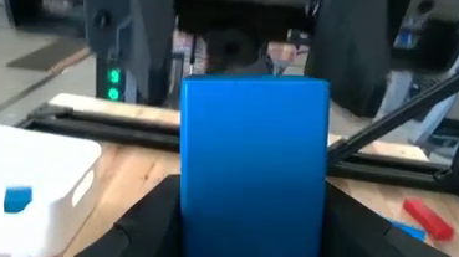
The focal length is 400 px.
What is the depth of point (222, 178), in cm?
8.4
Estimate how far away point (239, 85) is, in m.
0.082
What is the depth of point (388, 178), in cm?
65.3
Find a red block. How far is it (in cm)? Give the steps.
Position in the image: (431, 221)
Opposite edges: (408, 198), (450, 240)
Size in the image = √((450 − 408)² + (240 − 198)²) = 59 px
True size ≈ 7.7 cm
Distance from the camera = focal length × true size ÷ size in the image = 400 × 7.7 ÷ 59 = 52.2 cm
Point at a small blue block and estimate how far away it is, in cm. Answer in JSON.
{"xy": [19, 193], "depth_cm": 46.1}
